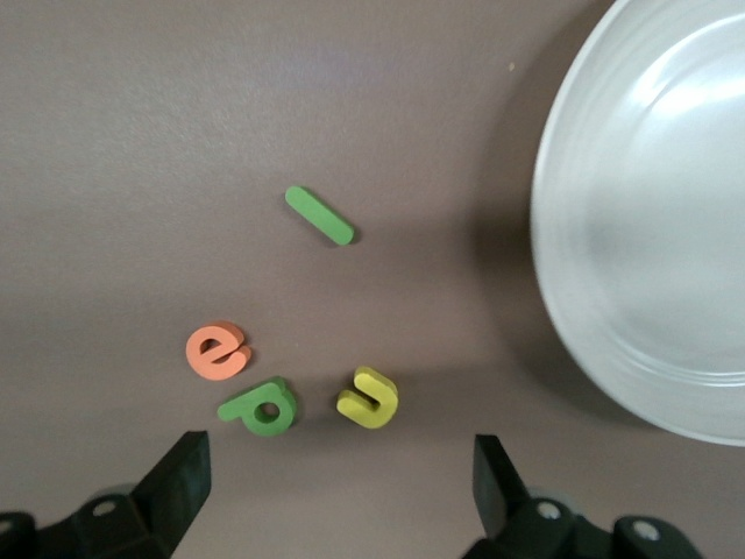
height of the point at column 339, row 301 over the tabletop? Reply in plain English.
It's 0.000 meters up.
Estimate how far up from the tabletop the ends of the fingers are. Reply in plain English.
The tips are 0.045 meters up.
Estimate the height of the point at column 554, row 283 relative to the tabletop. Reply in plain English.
It's 0.022 meters up.
